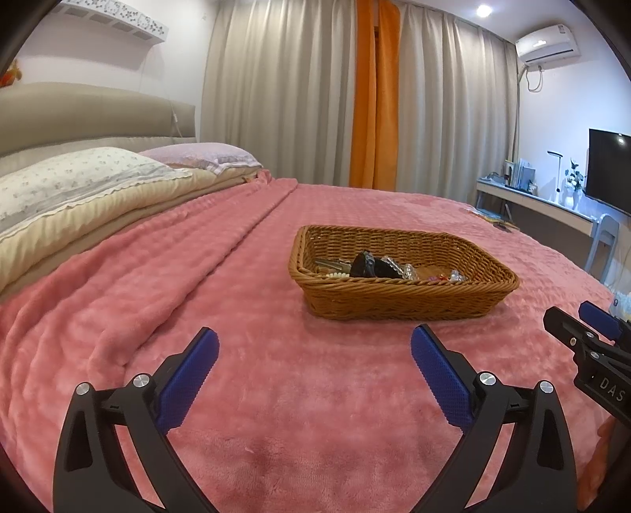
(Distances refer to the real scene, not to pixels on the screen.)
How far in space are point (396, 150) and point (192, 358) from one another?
7.213 ft

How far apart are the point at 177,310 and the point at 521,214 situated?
8.328ft

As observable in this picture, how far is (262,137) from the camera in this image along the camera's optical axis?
1865 millimetres

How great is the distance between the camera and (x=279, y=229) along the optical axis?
540 mm

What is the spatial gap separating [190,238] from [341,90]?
1.938m

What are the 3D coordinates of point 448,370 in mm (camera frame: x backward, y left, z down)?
(-72, -48, 39)

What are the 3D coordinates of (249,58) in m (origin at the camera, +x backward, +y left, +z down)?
(-1.557, 0.590, -1.823)

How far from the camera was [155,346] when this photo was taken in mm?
185

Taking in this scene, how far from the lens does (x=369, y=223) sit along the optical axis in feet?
2.123

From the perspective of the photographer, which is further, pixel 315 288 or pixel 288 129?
pixel 288 129

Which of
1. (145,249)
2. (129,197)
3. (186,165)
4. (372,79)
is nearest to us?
(145,249)

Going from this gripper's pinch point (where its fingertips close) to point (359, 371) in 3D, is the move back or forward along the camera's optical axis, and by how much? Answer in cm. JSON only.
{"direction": "forward", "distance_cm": 5.9}

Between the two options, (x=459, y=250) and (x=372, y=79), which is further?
(x=372, y=79)

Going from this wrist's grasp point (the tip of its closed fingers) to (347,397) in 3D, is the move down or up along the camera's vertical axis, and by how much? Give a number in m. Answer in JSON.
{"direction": "down", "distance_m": 0.069}

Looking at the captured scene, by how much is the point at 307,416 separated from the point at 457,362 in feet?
0.389

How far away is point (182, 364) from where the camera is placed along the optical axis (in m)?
0.076

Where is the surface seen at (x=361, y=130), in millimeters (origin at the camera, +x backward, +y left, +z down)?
(-1810, -392, -1102)

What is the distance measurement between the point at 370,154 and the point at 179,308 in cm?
197.9

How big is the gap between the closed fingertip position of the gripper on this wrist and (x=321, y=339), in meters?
0.104

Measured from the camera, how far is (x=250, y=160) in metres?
1.258

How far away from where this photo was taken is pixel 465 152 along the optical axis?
178.6cm

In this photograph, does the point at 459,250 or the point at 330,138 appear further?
the point at 330,138

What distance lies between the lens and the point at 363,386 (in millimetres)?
174

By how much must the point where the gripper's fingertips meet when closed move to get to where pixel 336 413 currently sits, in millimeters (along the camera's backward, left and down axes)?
(-20, -15, 74)

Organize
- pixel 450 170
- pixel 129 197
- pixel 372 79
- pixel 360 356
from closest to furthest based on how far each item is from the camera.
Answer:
pixel 360 356 < pixel 129 197 < pixel 372 79 < pixel 450 170

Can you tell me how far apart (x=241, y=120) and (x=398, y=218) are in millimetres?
1806

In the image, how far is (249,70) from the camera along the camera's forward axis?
1.610 metres
